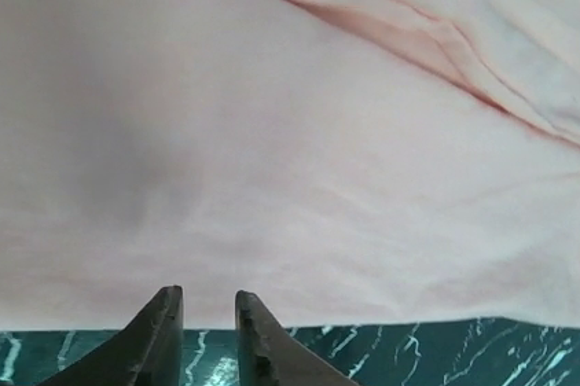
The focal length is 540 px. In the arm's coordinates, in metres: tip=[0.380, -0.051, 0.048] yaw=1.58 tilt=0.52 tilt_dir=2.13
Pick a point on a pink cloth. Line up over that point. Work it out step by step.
Pink cloth: pixel (367, 110)
Spot straight below the gripper: (161, 236)
Gap right in the picture ≈ 0.076 m
Gap up in the picture ≈ 0.032 m
Picture right, in the arm's axes = (cos(yaw), sin(yaw)) = (cos(1.58), sin(1.58)) = (-0.009, 1.000)
Picture up, in the arm's axes = (-sin(yaw), cos(yaw)) = (-1.000, -0.009)
Move = gap right × picture right + gap up × picture up = 0.076 × (-0.009, 1.000) + 0.032 × (-1.000, -0.009) = (-0.033, 0.076) m
Goal = tip + move = (0.380, -0.051) + (-0.033, 0.076) = (0.347, 0.025) m
Distance to move = √((-0.033)² + 0.076²) = 0.083 m
Lined up before moving (within 0.02 m)? 0.083 ≥ 0.02, so no
